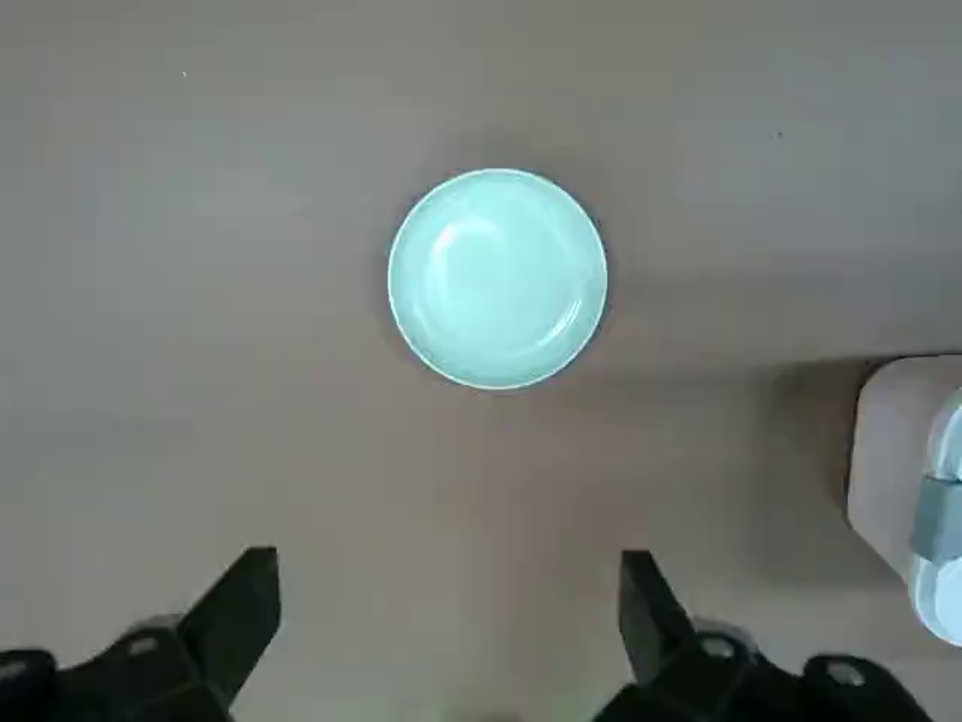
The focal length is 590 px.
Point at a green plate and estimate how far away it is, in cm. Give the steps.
Location: (496, 269)
Endpoints: (497, 169), (497, 388)
Span in the image = 388 - 169 = 219 px
Actual span ~ 20.0 cm
Distance from the camera = focal length * actual span / span in the image = 590 * 20.0 / 219 = 53.9 cm
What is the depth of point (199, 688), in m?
0.080
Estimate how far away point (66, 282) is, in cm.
55.8
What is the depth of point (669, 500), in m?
0.602
